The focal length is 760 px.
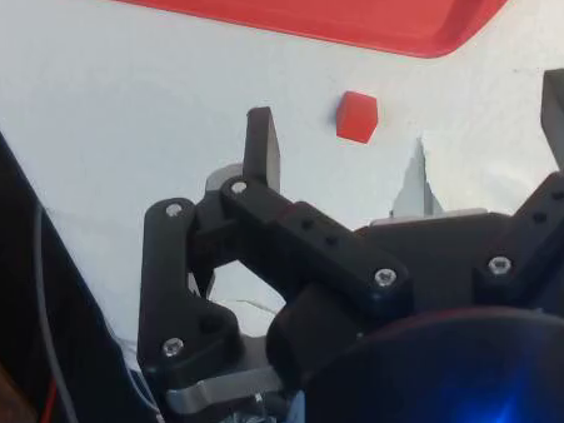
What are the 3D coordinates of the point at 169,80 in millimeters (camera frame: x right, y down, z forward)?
(-95, -111, 646)

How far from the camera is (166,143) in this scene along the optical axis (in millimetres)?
699

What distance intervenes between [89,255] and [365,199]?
1.000ft

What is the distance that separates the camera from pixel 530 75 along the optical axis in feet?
2.074

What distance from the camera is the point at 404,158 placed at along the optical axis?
2.310ft

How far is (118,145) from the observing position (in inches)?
27.62

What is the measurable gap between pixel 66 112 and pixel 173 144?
0.096 meters

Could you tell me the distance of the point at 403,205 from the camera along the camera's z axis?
746 millimetres

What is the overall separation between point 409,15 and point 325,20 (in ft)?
0.213

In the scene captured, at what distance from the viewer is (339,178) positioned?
726 mm

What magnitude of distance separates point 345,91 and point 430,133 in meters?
0.091

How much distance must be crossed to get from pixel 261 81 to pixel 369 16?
0.358 feet

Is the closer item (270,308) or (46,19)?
(46,19)

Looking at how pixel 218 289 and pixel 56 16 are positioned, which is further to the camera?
pixel 218 289

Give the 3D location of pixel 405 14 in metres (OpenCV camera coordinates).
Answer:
(0.096, -0.153, 0.586)

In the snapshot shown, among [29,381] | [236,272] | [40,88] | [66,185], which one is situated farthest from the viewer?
[29,381]

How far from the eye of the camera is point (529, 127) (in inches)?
26.44

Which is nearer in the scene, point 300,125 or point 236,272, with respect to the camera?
point 300,125

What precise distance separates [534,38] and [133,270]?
1.573ft

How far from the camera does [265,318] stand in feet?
2.908

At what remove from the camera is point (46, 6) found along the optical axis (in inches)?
23.44

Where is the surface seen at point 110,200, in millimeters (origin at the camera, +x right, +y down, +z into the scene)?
(-169, -11, 757)

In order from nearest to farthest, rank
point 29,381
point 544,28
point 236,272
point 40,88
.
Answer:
point 544,28 < point 40,88 < point 236,272 < point 29,381
